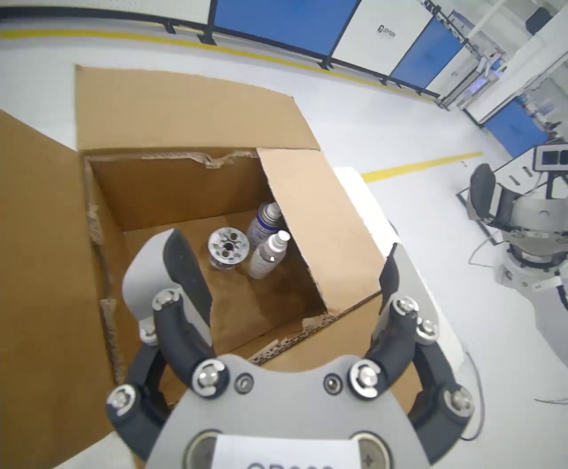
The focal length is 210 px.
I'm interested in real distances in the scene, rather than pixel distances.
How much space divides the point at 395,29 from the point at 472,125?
10.704 ft

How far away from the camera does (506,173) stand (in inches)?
78.86

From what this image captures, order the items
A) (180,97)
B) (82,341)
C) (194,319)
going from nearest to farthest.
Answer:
(194,319)
(82,341)
(180,97)

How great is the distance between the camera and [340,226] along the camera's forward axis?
286 millimetres

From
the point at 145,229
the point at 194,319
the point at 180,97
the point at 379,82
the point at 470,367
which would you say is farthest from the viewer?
the point at 379,82

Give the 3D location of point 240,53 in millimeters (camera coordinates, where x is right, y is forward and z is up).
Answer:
(-440, 1849, 1641)

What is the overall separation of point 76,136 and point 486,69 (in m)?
5.429

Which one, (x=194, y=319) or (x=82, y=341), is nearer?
(x=194, y=319)

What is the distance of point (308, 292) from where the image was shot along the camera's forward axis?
390mm

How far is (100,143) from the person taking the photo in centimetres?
19.2

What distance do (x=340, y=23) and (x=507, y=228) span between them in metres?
2.923

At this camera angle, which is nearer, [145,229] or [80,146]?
[80,146]

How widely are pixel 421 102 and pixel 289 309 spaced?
4707mm

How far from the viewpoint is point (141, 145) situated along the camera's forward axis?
8.23 inches

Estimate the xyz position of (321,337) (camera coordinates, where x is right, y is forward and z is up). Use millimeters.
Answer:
(31, 198, -97)

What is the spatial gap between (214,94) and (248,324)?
331 millimetres

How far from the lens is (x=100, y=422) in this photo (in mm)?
121

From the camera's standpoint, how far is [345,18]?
6.764 ft

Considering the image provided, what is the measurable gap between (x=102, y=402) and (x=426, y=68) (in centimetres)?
470.7

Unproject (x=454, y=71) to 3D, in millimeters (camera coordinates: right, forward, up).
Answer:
(2865, 3358, 2820)

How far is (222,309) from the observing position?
0.318m

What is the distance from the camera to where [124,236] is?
11.81 inches

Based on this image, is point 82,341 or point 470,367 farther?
point 470,367
